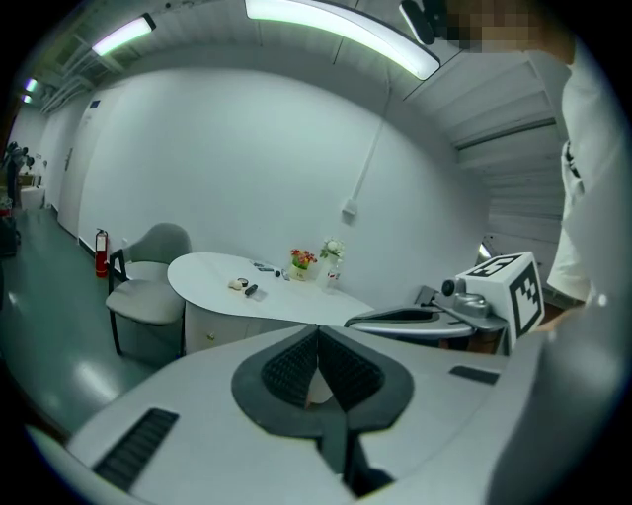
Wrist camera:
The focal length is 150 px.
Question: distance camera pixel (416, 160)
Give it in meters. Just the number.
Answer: 1.049

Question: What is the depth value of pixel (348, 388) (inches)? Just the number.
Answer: 2.6

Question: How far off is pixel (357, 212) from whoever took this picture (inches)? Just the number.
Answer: 41.3

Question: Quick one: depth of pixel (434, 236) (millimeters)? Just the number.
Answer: 1223

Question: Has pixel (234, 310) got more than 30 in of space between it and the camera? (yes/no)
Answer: no

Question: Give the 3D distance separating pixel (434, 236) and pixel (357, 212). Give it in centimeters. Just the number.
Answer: 87.2

